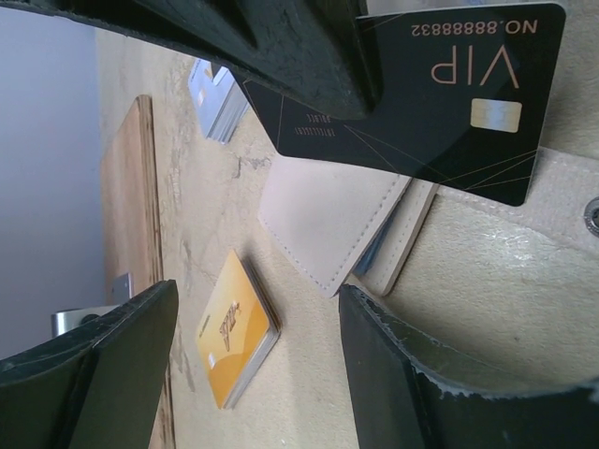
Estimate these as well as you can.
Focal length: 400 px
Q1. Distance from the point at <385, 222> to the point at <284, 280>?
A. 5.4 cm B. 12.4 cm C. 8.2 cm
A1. C

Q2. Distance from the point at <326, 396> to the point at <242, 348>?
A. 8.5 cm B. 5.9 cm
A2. B

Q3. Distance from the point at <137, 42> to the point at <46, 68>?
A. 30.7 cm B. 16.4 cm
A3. A

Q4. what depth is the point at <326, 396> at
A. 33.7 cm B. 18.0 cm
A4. B

